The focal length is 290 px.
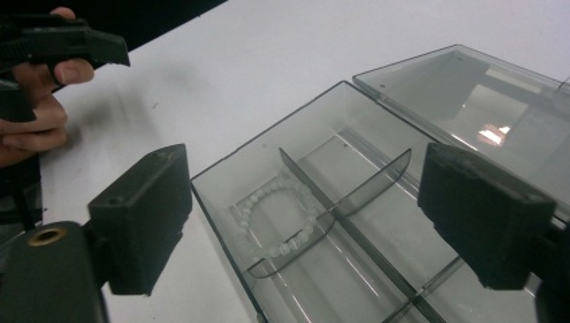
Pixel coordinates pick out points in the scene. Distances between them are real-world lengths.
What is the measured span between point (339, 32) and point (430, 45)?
0.093m

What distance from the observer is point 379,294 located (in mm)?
154

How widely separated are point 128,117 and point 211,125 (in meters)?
0.108

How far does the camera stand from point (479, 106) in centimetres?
21.2

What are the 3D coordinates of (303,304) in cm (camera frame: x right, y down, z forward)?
(1.0, 7.9, 16.0)

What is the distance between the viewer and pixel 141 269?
2.56 inches

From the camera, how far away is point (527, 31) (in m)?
0.247

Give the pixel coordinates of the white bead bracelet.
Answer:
[277,218]

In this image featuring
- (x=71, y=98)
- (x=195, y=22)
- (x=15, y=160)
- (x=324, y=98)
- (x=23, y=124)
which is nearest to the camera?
(x=324, y=98)

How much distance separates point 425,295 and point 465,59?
0.199 meters

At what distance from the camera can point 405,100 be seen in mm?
232

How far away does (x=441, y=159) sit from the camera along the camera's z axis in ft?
0.280

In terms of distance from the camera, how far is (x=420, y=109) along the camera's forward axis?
0.223 meters

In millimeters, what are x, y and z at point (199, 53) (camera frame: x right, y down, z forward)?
(-104, -132, 356)

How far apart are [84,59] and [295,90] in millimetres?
200

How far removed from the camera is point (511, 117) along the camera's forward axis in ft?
0.657

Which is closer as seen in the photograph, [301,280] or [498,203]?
[498,203]

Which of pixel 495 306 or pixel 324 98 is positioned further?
pixel 324 98
